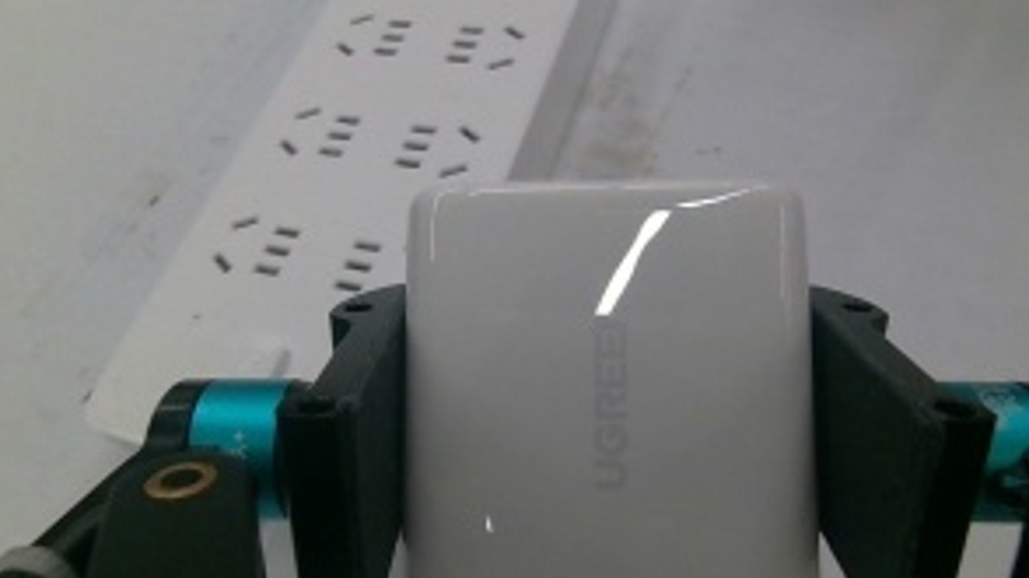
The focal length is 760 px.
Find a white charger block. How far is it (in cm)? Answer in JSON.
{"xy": [610, 460], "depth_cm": 9.2}
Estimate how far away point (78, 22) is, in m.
0.33
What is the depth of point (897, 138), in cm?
22.9
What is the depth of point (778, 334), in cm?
9.1
